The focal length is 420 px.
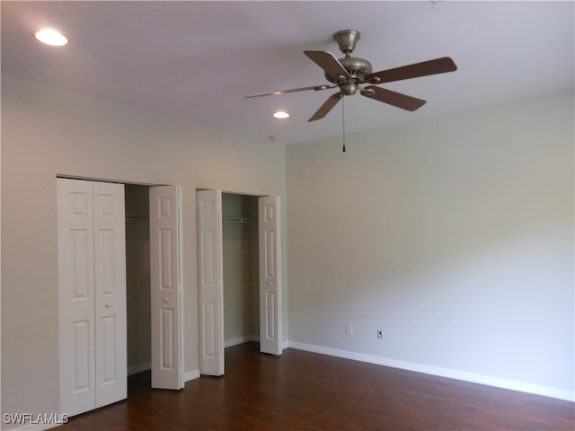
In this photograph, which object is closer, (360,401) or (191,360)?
(360,401)

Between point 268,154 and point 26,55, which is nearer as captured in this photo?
point 26,55

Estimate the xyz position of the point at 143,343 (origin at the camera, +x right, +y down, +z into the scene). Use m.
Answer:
(-1.74, 1.55, 5.07)

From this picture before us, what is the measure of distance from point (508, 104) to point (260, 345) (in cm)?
412

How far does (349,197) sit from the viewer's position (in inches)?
213

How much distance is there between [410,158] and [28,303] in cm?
407

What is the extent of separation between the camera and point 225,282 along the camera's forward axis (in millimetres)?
6043

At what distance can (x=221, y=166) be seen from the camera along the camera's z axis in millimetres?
5074

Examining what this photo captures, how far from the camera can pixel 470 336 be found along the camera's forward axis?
14.6 ft

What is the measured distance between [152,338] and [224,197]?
2352 millimetres

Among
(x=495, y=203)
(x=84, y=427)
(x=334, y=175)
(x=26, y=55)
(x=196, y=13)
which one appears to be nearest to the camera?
(x=196, y=13)

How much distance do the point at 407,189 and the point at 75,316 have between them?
370 cm

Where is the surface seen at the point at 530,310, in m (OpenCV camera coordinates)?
(2.37, 0.92, 4.10)

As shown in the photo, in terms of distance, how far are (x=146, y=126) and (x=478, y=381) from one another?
4309 mm

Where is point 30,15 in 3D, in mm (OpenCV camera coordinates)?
(-1453, -1133, 2381)

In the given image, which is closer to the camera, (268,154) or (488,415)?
(488,415)

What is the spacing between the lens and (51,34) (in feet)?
8.54

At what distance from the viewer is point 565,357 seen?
390 centimetres

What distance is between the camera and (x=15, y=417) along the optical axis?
10.5ft

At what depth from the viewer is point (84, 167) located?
12.3 feet

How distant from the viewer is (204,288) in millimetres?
4766

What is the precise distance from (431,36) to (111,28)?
201 cm

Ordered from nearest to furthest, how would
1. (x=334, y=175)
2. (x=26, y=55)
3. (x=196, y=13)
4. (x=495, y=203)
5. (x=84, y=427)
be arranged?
(x=196, y=13), (x=26, y=55), (x=84, y=427), (x=495, y=203), (x=334, y=175)
